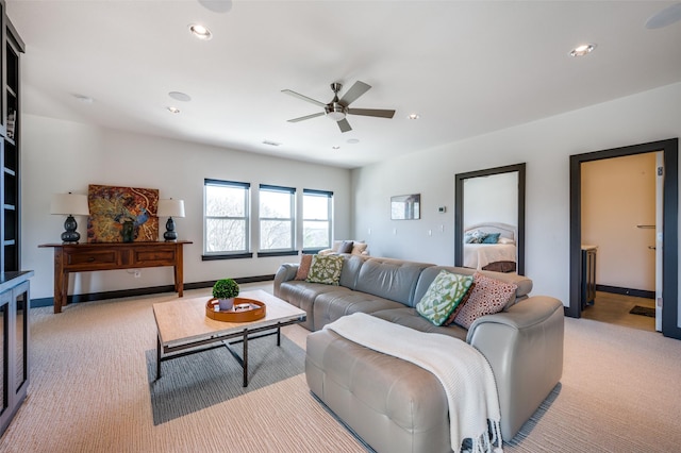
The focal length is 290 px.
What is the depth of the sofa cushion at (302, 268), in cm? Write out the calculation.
Edges: (308, 254), (300, 280)
Physical size ≈ 37.2 cm
Size in pixels = √((308 - 300)² + (280 - 254)²) = 27 px
Depth = focal length · physical size / size in pixels = 290 · 37.2 / 27 = 399.6 cm
